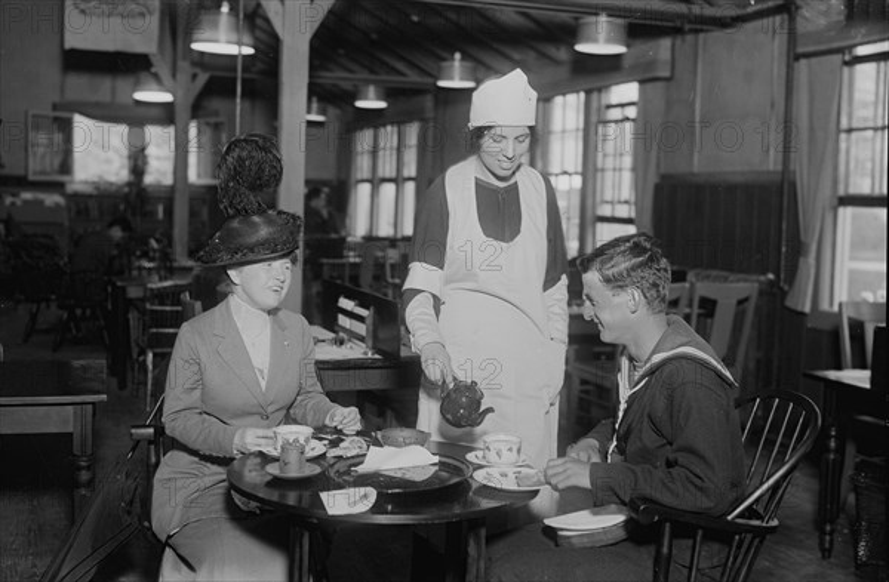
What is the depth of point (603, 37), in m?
7.88
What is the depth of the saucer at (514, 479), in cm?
258.4
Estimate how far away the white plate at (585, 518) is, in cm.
255.5
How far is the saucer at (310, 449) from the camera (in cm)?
267.4
